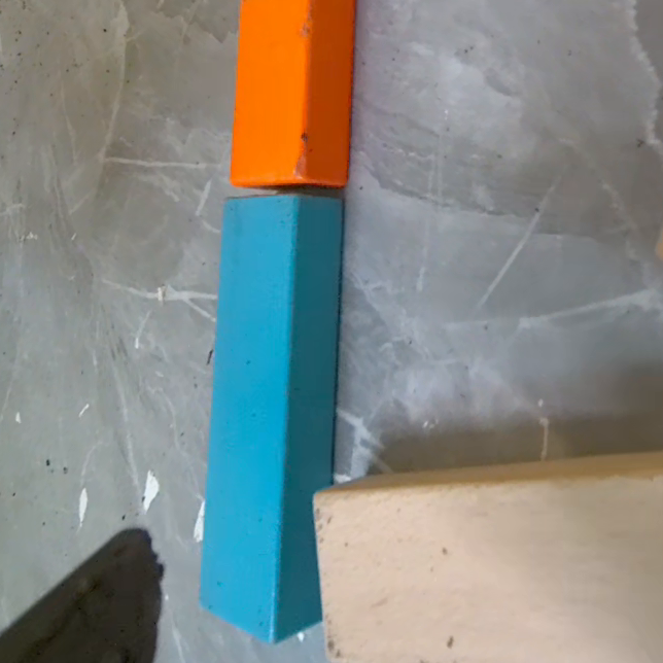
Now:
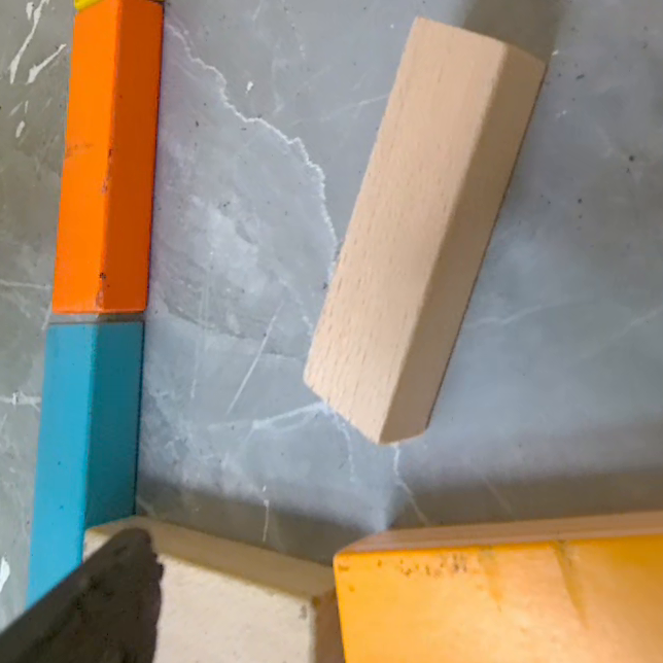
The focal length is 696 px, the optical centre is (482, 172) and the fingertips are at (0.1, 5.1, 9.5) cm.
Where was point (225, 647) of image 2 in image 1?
[564, 571]
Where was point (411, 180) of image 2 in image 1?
out of view
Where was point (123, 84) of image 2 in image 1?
out of view
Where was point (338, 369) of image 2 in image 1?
out of view
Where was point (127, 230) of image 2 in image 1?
[331, 82]
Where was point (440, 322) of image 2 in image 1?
out of view
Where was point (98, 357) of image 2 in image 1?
[299, 237]
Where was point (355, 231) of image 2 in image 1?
out of view
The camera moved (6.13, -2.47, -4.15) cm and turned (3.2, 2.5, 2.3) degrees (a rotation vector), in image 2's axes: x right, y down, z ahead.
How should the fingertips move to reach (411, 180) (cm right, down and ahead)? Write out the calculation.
In image 1: out of view, so can't triangulate
Depth by eye ~ 13.7 cm
Right of the camera = (x - centre x) * depth / focal length = (411 - 482) * 13.7 / 696 = -1.4 cm
Down from the camera = (y - centre y) * depth / focal length = (180 - 172) * 13.7 / 696 = 0.2 cm
Offset = (right, down, depth) - fingertips = (-1.4, 0.2, 13.7) - (0.1, 5.1, 9.5) = (-1.5, -4.9, 4.2) cm
Between the fingers? no
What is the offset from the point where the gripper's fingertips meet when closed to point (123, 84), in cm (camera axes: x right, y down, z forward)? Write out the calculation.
In image 1: out of view, so can't triangulate
Depth by eye ~ 20.9 cm
Right of the camera ~ -10.9 cm
Down from the camera ~ -2.5 cm
Offset = (right, down, depth) - fingertips = (-10.9, -2.5, 20.9) - (0.1, 5.1, 9.5) = (-11.0, -7.6, 11.4) cm
Between the fingers? no
